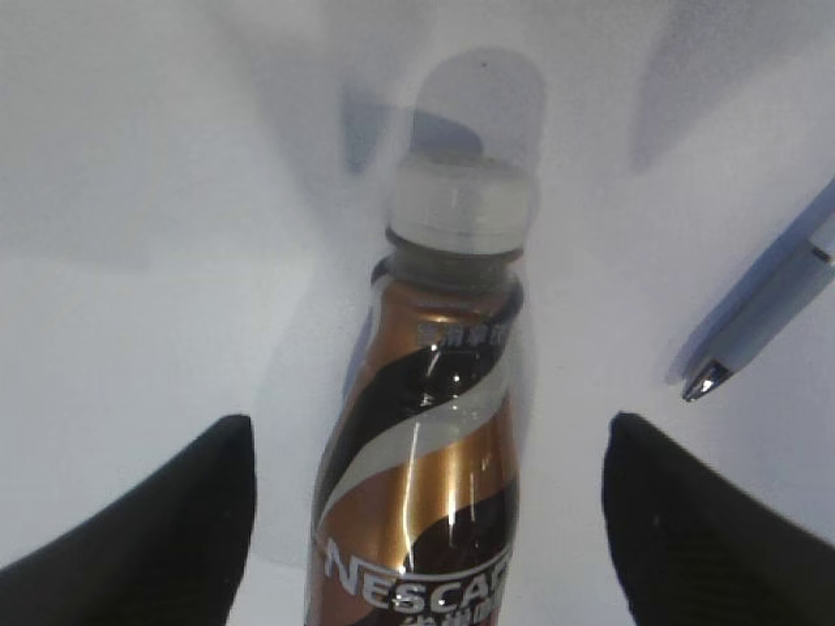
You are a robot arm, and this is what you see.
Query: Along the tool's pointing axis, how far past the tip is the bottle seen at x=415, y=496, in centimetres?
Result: 2.2 centimetres ahead.
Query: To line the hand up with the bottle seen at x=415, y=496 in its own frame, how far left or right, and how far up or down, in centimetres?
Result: Shift 0.3 centimetres left and 2.5 centimetres down.
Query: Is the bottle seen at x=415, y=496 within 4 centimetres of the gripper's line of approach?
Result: yep
